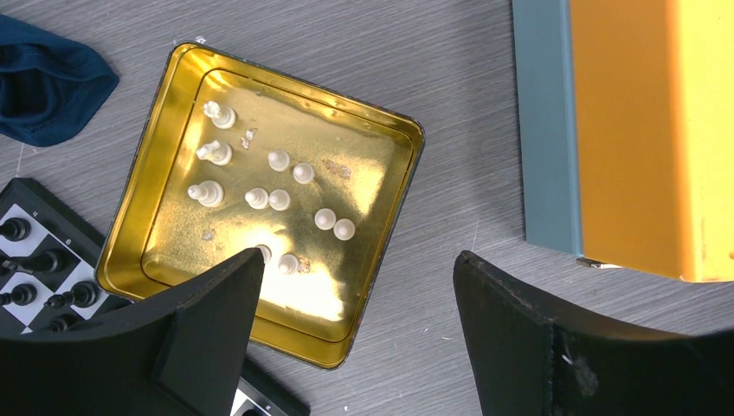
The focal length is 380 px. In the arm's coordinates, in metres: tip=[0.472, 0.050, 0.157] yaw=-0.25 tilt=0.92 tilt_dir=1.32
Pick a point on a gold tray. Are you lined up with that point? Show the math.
Gold tray: at (171, 237)
Going straight down, the gripper lands at: (359, 244)
Offset right in the picture ≈ -0.143 m
Offset up in the picture ≈ 0.005 m
Picture right, in the arm's axes = (cos(yaw), sin(yaw)) = (cos(-0.25), sin(-0.25)) = (0.969, -0.247)
Picture up, in the arm's axes = (-sin(yaw), cos(yaw)) = (0.247, 0.969)
Move = offset right × picture right + offset up × picture up = -0.143 × (0.969, -0.247) + 0.005 × (0.247, 0.969) = (-0.137, 0.040) m
Goal = tip + move = (0.472, 0.050) + (-0.137, 0.040) = (0.335, 0.090) m
Distance to move = √((-0.137)² + 0.040²) = 0.143 m
Lined up (within 0.02 m)? 0.143 ≥ 0.02, so no
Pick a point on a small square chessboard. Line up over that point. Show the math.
Small square chessboard: at (60, 233)
Going straight down, the gripper lands at: (359, 244)
Offset right in the picture ≈ -0.218 m
Offset up in the picture ≈ 0.009 m
Picture right, in the arm's axes = (cos(yaw), sin(yaw)) = (cos(-0.25), sin(-0.25)) = (0.969, -0.247)
Picture up, in the arm's axes = (-sin(yaw), cos(yaw)) = (0.247, 0.969)
Move = offset right × picture right + offset up × picture up = -0.218 × (0.969, -0.247) + 0.009 × (0.247, 0.969) = (-0.209, 0.063) m
Goal = tip + move = (0.472, 0.050) + (-0.209, 0.063) = (0.263, 0.113) m
Distance to move = √((-0.209)² + 0.063²) = 0.218 m
Lined up before moving (within 0.02 m)? 0.218 ≥ 0.02, so no
